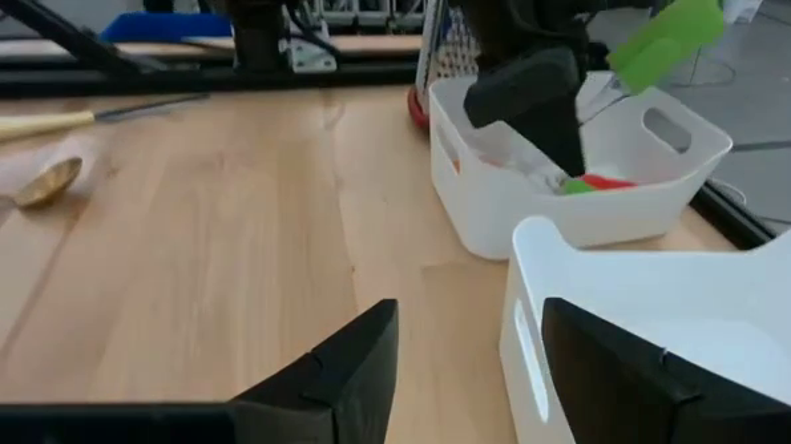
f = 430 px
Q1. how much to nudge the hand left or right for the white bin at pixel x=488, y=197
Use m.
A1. I'd say 0.028 m right.

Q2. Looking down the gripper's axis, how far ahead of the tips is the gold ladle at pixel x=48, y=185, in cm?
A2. Estimated 21.7 cm.

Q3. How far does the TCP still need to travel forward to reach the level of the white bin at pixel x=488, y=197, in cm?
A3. Roughly 16.8 cm.

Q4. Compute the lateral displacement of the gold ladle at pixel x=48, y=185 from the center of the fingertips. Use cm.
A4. About 29.3 cm left, I think.

